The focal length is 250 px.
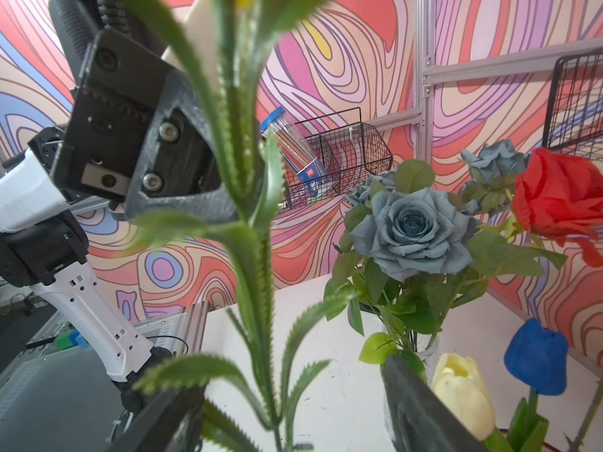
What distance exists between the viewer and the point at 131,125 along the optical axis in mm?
124

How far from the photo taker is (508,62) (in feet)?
1.56

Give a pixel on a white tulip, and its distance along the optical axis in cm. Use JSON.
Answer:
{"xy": [460, 391], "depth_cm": 15.1}

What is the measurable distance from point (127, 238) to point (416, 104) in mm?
860

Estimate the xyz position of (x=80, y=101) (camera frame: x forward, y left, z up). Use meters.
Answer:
(0.114, 0.101, 0.053)

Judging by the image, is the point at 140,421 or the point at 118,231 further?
the point at 118,231

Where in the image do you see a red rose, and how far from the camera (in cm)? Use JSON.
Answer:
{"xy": [563, 199], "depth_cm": 18.2}

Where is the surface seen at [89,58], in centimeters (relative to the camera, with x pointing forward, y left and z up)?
(10.8, 9.3, 6.8)

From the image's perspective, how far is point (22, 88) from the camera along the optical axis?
1.708 feet

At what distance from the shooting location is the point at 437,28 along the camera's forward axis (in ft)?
2.00

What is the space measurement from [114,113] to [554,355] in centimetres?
29.7

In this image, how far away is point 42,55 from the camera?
509mm

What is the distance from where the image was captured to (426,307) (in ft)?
0.93

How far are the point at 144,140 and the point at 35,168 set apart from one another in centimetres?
23.4

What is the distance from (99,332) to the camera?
0.39 m

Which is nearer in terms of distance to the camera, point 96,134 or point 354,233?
point 96,134

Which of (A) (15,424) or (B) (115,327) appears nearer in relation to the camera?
(B) (115,327)

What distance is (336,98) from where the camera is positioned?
65.4cm

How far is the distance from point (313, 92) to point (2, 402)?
40.66 inches
